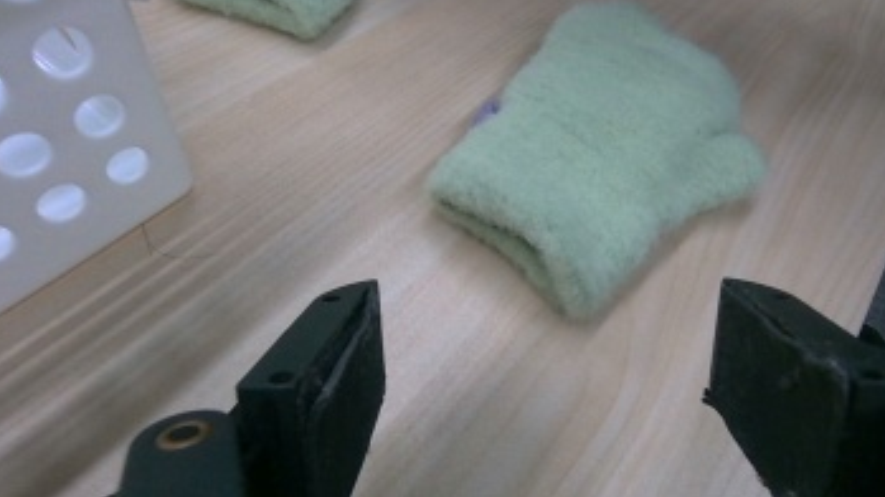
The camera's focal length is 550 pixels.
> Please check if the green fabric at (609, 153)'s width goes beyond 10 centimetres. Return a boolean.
false
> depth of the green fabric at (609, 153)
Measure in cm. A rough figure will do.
about 16 centimetres
